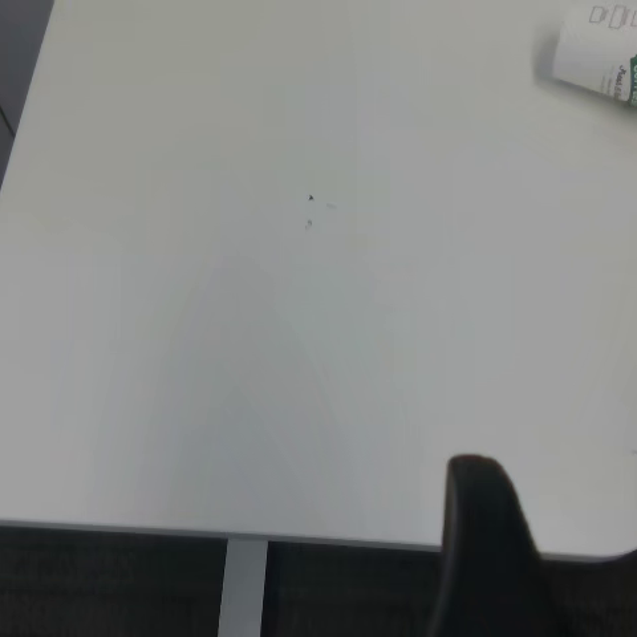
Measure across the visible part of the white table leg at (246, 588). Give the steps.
Real size ≈ 5.7 cm
Opposite edges: (223, 586), (263, 590)
Size in pixels = √((263 − 223)² + (590 − 586)²) = 40 px
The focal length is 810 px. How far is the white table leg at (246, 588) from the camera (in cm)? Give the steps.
Distance = focal length × real size / size in pixels = 810 × 5.7 / 40 = 115.4 cm
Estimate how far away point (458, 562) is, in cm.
9.5
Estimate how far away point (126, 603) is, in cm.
117.9
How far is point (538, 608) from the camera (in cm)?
8.4
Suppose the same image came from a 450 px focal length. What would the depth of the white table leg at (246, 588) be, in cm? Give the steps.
Distance = focal length × real size / size in pixels = 450 × 5.7 / 40 = 64.1 cm
